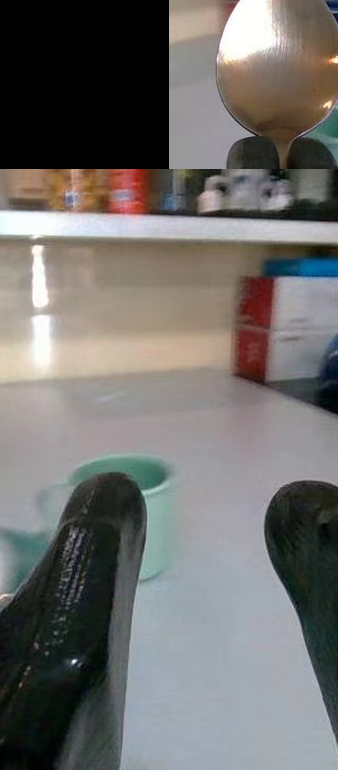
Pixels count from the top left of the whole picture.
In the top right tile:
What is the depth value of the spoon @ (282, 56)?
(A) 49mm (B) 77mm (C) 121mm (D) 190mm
(C)
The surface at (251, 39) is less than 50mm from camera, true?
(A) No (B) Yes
(A)
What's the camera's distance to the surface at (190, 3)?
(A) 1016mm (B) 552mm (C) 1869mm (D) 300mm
(A)
